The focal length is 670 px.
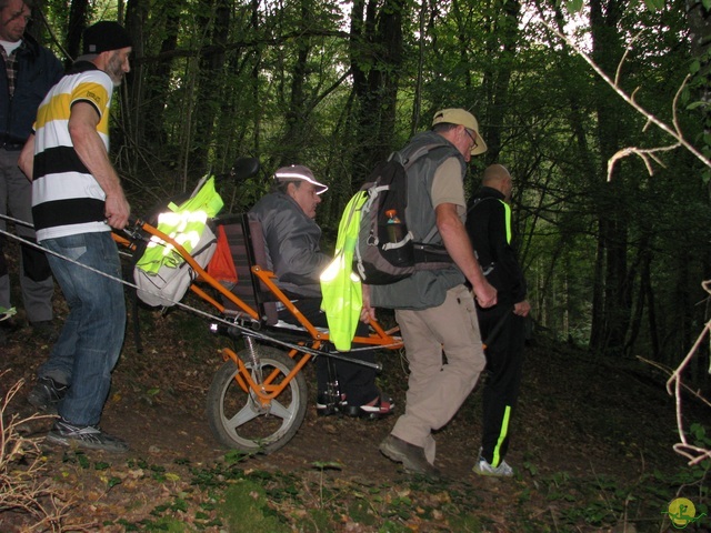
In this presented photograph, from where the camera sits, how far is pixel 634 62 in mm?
12844

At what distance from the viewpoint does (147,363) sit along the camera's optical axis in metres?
6.43

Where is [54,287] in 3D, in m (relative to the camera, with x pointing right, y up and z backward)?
(-3.13, -0.21, -7.01)

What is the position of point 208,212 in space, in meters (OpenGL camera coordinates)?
(-0.98, 0.36, -4.49)

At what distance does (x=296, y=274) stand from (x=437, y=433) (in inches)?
120

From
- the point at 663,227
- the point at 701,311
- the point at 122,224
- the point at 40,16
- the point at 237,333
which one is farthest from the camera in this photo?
the point at 701,311

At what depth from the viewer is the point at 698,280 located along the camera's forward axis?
1734cm

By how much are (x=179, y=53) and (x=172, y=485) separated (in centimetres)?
621

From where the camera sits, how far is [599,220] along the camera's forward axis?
12.7 metres

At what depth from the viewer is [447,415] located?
462cm

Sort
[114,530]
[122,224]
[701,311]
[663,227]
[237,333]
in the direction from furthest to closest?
[701,311], [663,227], [237,333], [122,224], [114,530]

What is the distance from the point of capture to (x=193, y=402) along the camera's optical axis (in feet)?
20.2

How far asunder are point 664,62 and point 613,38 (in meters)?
1.49

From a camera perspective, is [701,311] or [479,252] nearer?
[479,252]

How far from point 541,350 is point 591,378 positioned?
949 millimetres

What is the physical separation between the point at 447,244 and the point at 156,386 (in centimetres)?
311

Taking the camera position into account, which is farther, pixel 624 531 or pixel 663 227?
pixel 663 227

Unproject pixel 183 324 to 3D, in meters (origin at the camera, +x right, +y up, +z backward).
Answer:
(-1.88, -0.64, -7.36)

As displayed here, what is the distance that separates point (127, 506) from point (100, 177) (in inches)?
70.7

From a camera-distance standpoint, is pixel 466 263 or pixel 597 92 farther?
pixel 597 92

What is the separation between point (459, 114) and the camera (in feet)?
15.6

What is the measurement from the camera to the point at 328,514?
383 cm

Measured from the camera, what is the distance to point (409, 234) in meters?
4.39
